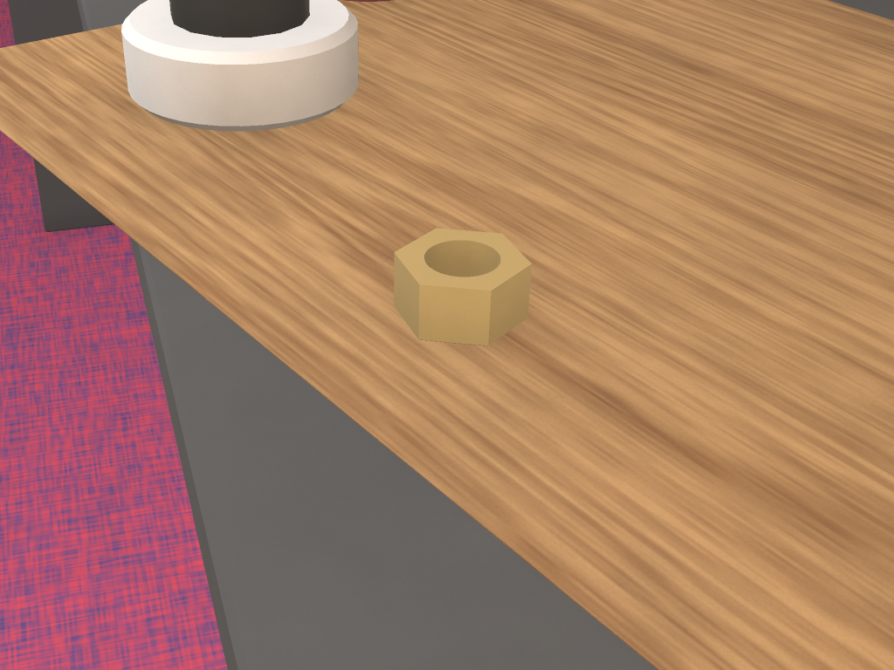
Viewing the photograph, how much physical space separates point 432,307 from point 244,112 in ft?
0.59

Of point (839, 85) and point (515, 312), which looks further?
point (839, 85)

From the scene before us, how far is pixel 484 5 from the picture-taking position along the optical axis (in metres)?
0.69

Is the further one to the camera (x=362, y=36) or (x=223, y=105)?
(x=362, y=36)

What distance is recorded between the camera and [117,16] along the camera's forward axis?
66.4 cm

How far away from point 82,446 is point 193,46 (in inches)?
42.09

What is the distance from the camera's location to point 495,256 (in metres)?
0.41

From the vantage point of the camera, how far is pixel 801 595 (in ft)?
1.01

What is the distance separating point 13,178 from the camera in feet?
6.98

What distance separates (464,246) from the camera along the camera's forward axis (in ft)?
1.37

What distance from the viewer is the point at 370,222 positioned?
47.0 cm

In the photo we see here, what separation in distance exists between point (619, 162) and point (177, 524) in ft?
3.24

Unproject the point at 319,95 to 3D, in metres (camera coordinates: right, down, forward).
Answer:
(-0.054, -0.103, 0.542)

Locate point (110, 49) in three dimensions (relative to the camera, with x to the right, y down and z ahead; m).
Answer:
(-0.165, -0.140, 0.620)

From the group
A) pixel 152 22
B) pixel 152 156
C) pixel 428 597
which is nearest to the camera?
pixel 428 597

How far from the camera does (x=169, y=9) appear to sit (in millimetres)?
564

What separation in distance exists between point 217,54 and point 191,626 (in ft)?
2.83
